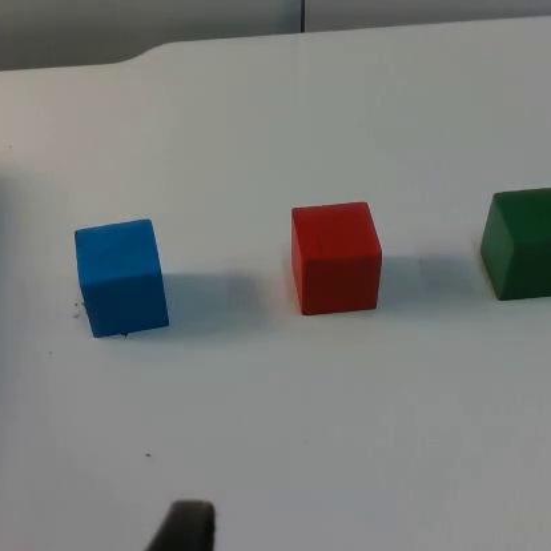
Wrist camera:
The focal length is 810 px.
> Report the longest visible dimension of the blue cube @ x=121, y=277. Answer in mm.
About 70 mm
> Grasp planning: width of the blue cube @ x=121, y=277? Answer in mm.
About 49 mm
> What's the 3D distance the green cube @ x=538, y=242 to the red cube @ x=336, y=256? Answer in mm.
About 119 mm
